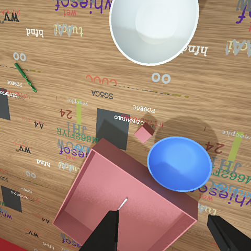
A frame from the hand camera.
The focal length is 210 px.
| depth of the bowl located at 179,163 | 396 mm |
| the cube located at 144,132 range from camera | 375 mm |
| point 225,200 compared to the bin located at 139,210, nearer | point 225,200 |
